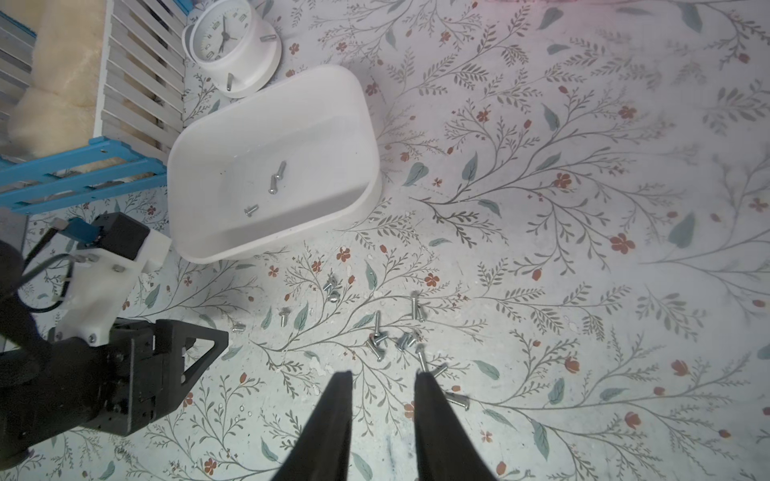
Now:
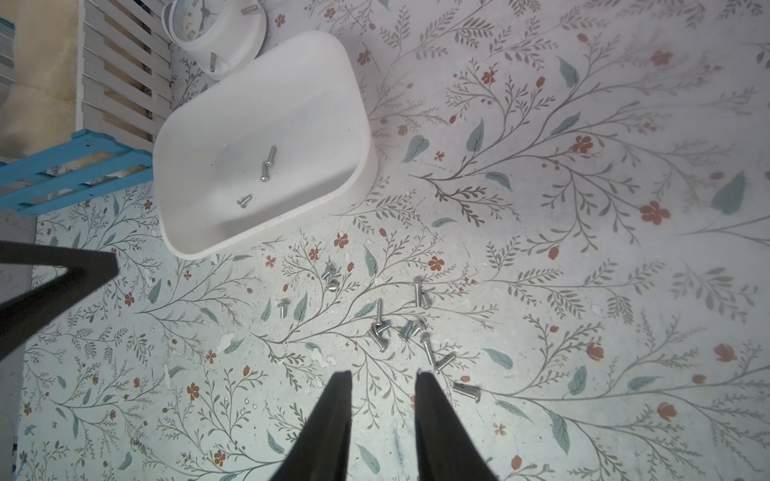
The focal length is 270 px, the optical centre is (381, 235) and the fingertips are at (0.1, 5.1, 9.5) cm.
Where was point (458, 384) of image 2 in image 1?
[449, 393]
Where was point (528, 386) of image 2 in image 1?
[513, 396]
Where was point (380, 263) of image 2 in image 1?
[380, 277]
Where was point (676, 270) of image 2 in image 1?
[640, 294]
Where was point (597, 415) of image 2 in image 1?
[573, 423]
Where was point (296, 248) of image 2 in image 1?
[299, 259]
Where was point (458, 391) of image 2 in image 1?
[449, 399]
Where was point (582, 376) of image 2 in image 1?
[560, 388]
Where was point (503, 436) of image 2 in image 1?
[489, 443]
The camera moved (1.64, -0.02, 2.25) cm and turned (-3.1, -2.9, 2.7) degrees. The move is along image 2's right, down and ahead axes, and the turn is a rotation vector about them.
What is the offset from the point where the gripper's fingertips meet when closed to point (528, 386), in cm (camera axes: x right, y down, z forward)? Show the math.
In image 1: (513, 396)
Lens distortion: small, but non-square pixels can throw off triangulation
Estimated depth ~ 23.2 cm
Right of the camera ~ 12.7 cm
Down from the camera ~ 12.2 cm
Offset = (right, down, depth) - fingertips = (12.7, 12.2, 23.2) - (0.1, 5.1, 9.5) = (12.6, 7.1, 13.7) cm
If I closed now, would that point be between the fingertips? no
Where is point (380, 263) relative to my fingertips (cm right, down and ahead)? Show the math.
In image 1: (380, 277)
Lens distortion: small
Without the rotation = (380, 277) rotated by (3.1, 2.9, -2.7) degrees = (395, 262)
Disparity in x = 395 - 380 = 15 px
Pixels from centre = 395 - 381 = 14 px
Depth = (focal length * move right - pixels from centre * move ahead) / disparity = (270 * 1.64 - 14 * 2.25) / 15 = (442.8 - 31.5) / 15 = 411.3 / 15 = 27.4 cm
Right of the camera ~ -0.1 cm
Down from the camera ~ 2.7 cm
Offset = (right, down, depth) - fingertips = (-0.1, 2.7, 27.4) - (0.1, 5.1, 9.5) = (-0.2, -2.4, 17.9) cm
If I closed now, would that point be between the fingertips? no
